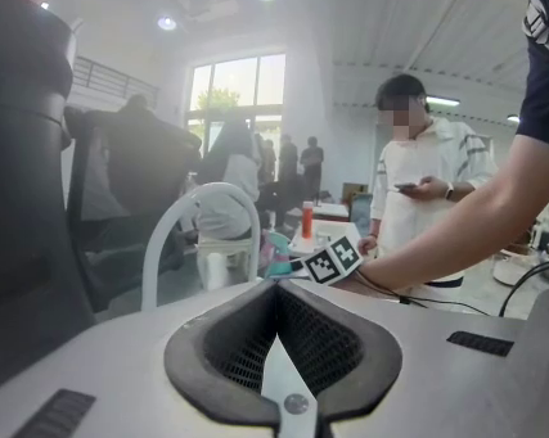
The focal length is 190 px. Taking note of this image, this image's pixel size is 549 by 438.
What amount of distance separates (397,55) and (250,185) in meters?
2.899

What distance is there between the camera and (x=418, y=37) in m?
1.403

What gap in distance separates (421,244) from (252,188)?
3.284ft

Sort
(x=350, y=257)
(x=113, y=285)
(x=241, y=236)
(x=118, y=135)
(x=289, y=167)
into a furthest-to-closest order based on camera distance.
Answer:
(x=289, y=167) > (x=241, y=236) > (x=113, y=285) > (x=118, y=135) > (x=350, y=257)

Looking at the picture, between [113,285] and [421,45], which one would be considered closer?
[113,285]

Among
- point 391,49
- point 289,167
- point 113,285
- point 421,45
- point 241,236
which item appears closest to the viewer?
point 113,285

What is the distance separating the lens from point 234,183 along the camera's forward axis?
1.071m

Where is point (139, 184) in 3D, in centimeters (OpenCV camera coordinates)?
(-46.7, -10.6, 58.2)

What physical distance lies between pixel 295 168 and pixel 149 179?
3.388 meters

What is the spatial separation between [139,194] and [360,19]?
2669 mm

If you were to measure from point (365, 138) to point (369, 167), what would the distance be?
2.228ft

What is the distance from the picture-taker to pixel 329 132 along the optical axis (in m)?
3.922

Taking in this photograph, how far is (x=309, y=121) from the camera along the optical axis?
3.908 metres

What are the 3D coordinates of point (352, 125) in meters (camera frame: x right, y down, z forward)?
(1.776, -2.043, 3.827)

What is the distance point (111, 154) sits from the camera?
0.427 meters

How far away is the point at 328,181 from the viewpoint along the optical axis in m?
4.188

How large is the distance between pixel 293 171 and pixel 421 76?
2.888 m

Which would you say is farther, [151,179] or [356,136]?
[356,136]

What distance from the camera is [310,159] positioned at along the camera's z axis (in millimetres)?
3603

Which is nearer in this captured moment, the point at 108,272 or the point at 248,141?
the point at 108,272

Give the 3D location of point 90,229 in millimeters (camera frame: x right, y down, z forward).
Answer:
(-572, 56, 477)

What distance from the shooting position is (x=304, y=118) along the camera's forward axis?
3.910 metres

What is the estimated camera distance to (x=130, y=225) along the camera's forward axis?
0.627 metres
